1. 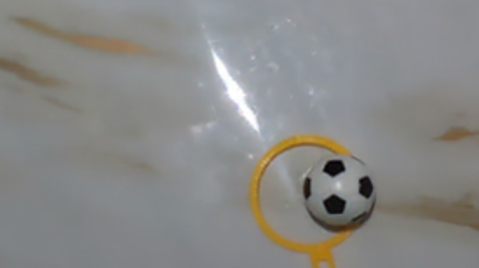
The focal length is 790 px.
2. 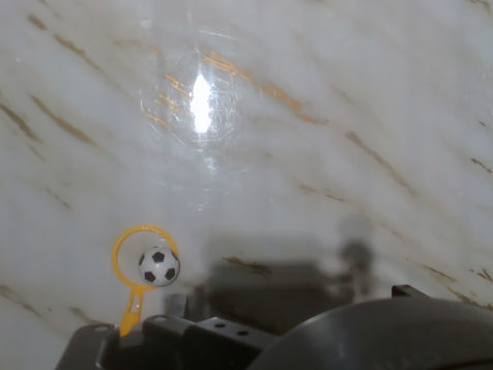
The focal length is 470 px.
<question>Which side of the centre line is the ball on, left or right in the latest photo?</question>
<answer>left</answer>
